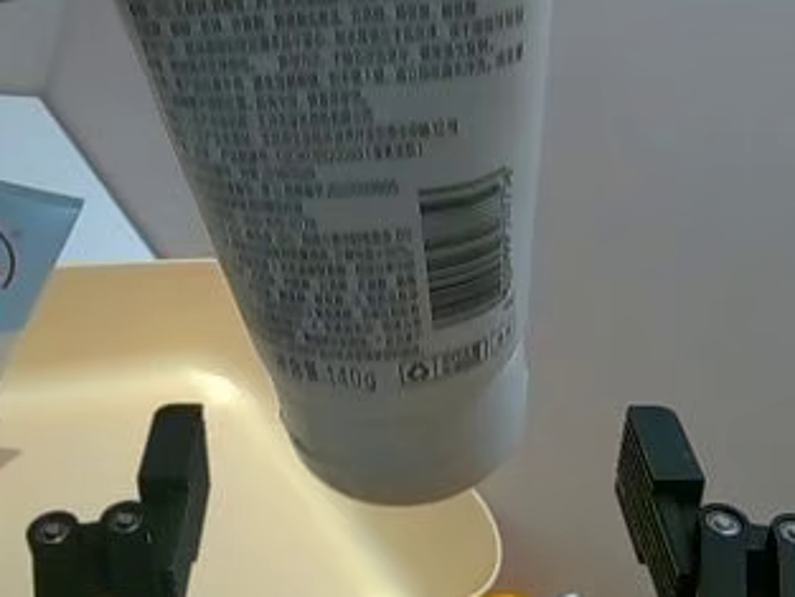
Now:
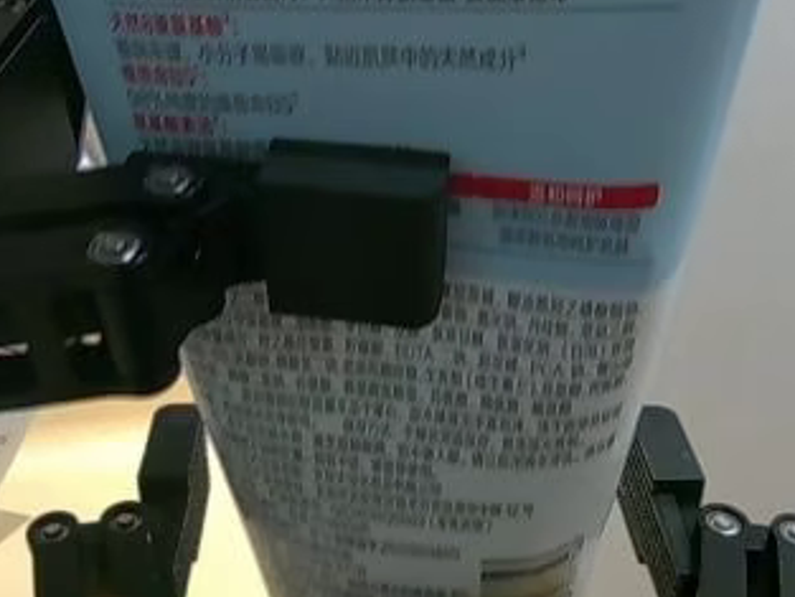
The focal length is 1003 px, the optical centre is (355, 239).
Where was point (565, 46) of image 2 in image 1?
out of view
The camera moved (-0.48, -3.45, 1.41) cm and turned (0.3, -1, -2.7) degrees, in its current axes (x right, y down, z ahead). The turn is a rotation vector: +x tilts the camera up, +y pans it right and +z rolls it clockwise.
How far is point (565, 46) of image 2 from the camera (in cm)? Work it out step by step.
Match in image 1: out of view, so can't triangulate
Depth ≈ 6.7 cm
